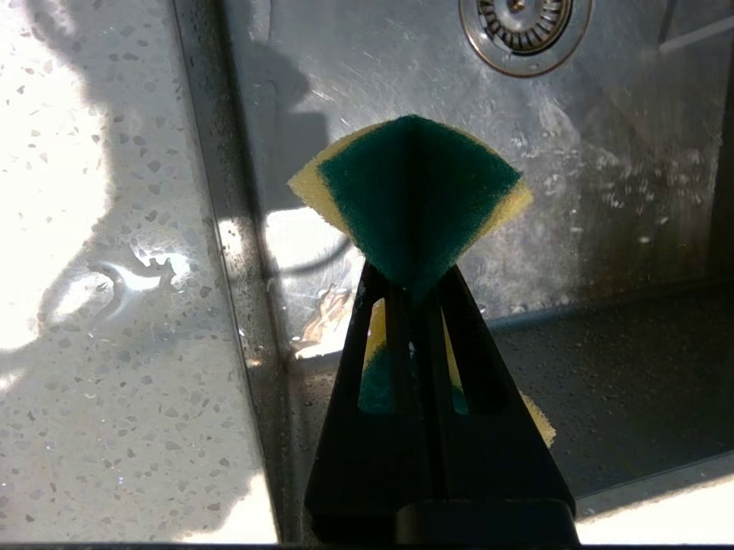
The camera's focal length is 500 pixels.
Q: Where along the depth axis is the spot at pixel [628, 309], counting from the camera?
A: 45.2 cm.
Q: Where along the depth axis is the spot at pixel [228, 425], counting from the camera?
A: 18.2 cm.
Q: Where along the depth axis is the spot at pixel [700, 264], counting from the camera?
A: 48.9 cm.
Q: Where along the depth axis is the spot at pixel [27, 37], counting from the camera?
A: 14.3 cm.
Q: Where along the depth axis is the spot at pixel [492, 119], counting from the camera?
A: 41.9 cm.
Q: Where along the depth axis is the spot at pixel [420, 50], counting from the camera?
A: 39.6 cm.
